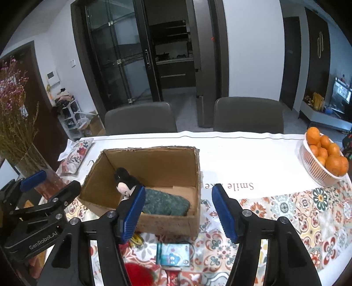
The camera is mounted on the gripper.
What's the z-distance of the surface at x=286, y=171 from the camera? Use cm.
34.4 centimeters.

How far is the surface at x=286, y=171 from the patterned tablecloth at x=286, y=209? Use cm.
14.1 centimeters.

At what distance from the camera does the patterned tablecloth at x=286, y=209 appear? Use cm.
25.9 centimeters.

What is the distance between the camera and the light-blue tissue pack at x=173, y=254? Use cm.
22.1 centimeters.

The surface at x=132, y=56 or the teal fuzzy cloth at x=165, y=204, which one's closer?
The teal fuzzy cloth at x=165, y=204.

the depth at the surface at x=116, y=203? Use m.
0.333 meters.

